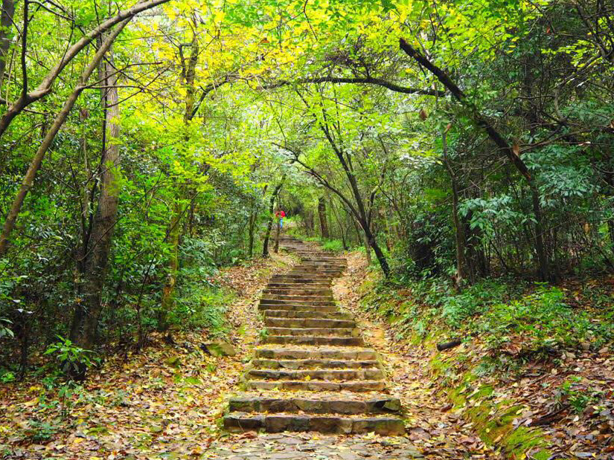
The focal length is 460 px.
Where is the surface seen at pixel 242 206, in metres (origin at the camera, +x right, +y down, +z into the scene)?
(-2.26, -0.88, 16.07)

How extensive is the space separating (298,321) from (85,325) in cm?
480

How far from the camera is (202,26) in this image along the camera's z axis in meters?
6.48

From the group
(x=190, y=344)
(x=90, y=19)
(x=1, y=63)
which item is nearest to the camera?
(x=1, y=63)

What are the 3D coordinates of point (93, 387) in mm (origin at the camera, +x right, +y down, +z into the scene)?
(-2825, 2058, 6176)

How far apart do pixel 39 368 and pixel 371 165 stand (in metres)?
9.01

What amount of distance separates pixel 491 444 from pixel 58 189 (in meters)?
6.37

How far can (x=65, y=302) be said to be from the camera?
641 cm

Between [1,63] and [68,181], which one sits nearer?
[1,63]

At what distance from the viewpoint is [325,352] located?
8198mm

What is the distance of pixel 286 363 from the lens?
7.67 meters

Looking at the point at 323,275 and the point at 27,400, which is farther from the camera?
the point at 323,275

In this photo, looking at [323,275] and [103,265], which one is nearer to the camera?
[103,265]

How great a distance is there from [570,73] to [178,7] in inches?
236

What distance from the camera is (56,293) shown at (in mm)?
6346

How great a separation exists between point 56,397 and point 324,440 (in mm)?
3264

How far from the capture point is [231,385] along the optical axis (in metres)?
7.42

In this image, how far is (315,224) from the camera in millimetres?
36736

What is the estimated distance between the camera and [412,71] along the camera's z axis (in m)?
9.22

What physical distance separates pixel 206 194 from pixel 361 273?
29.4 ft

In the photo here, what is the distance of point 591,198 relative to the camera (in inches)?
285

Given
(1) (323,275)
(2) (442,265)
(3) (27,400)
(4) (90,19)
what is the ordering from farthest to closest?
(1) (323,275), (2) (442,265), (3) (27,400), (4) (90,19)

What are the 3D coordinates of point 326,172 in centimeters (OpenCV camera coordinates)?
(83, -258, 2030)
